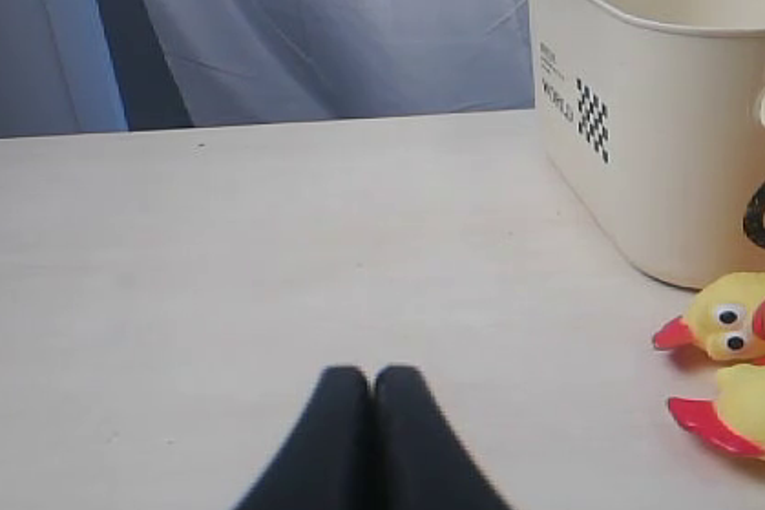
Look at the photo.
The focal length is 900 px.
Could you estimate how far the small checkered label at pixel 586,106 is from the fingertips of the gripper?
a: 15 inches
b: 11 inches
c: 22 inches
a: 15 inches
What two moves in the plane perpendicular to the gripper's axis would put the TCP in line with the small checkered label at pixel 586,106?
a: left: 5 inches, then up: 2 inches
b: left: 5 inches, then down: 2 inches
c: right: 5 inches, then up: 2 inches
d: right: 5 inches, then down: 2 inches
d: right: 5 inches, then down: 2 inches
